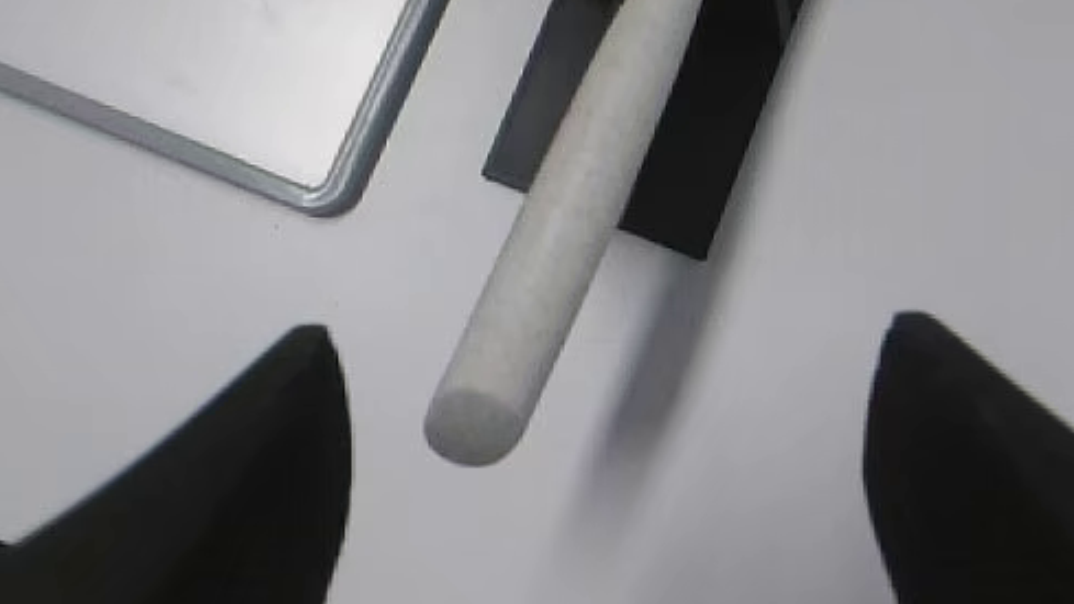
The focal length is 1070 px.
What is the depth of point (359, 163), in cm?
34.7
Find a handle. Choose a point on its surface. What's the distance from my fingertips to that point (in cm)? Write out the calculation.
Where the fingertips would meet: pixel (613, 408), depth: about 12.1 cm
Handle: pixel (543, 271), depth: about 20.3 cm
Forward = object depth - fingertip depth = 20.3 - 12.1 = 8.2 cm
Right of the fingertips: about -1.4 cm
Down from the fingertips: about -0.9 cm
Total distance = sqrt(forward^2 + right^2 + down^2) = sqrt(8.2^2 + (-1.4)^2 + (-0.9)^2) = 8.4 cm
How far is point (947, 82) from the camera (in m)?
0.361
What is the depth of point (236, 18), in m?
0.350
